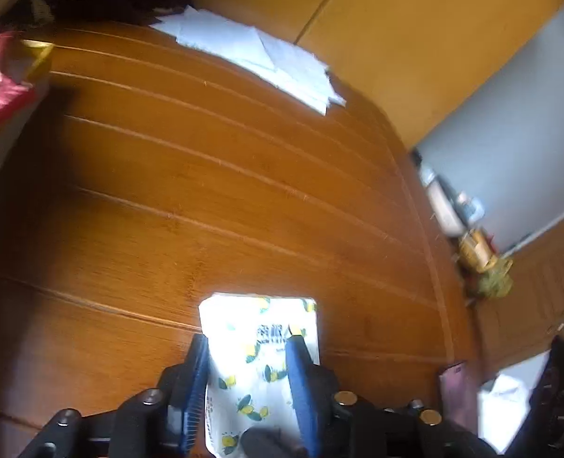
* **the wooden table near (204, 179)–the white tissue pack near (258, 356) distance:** 12.6 cm
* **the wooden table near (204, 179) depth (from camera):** 19.1 cm
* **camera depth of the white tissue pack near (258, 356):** 11.3 cm
